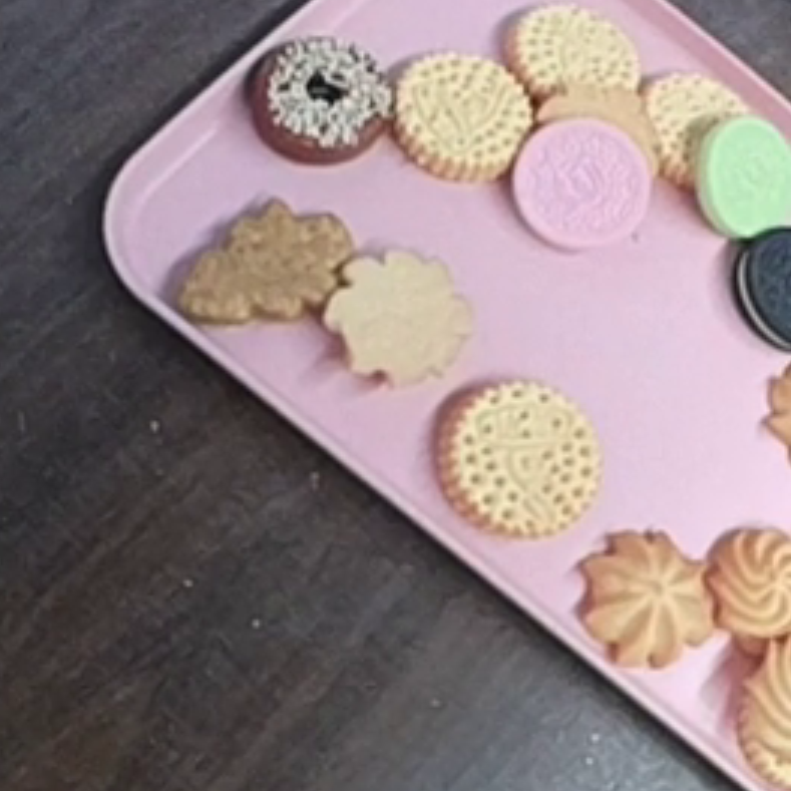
**Which side of the pink tray at (636, 329) do I nudge, left or right, so it ends up farther from the middle of the image?**
left

**If the robot was trying to centre the pink sandwich disc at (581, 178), did its aim overshoot to the right?**
no

